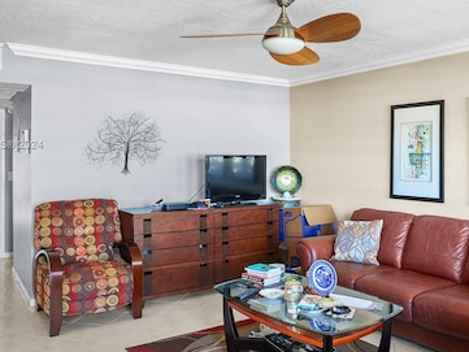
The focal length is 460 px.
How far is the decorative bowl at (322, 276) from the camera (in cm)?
300.0
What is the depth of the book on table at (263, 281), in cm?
340.3
